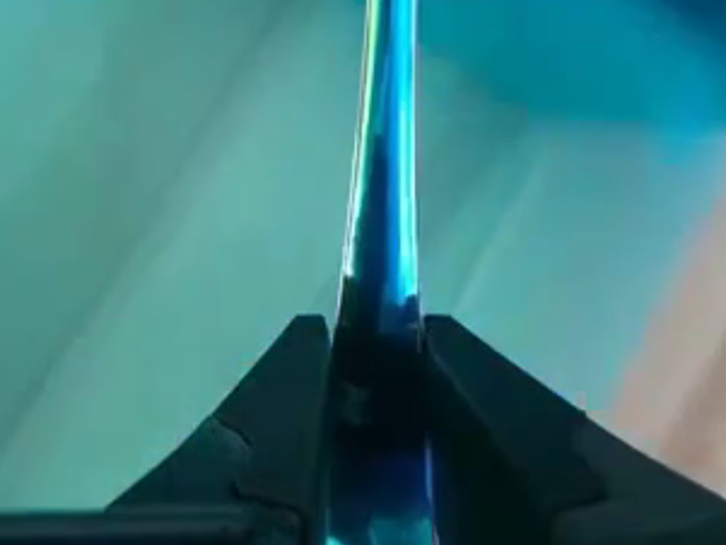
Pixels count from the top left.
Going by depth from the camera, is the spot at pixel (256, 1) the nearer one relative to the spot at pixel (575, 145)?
Yes.

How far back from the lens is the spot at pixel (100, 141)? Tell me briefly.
About 19.8 centimeters from the camera.

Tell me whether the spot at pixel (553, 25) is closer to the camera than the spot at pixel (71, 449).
No.

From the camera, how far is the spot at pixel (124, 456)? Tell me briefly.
Somewhere near 21.1 centimeters.

